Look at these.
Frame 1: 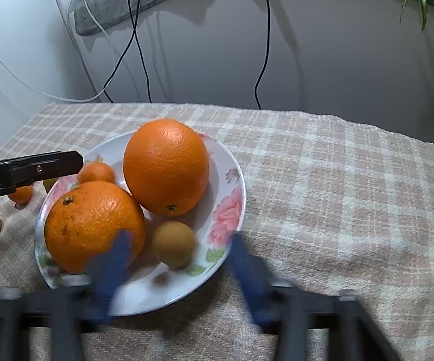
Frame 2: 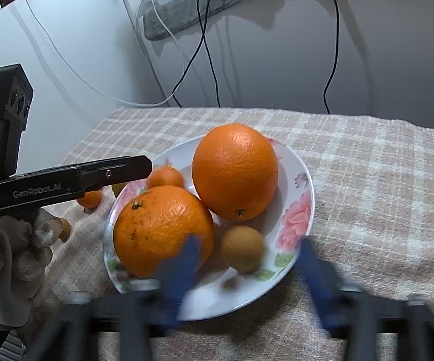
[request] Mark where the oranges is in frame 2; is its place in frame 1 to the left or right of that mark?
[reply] Left
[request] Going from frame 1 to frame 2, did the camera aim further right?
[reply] No
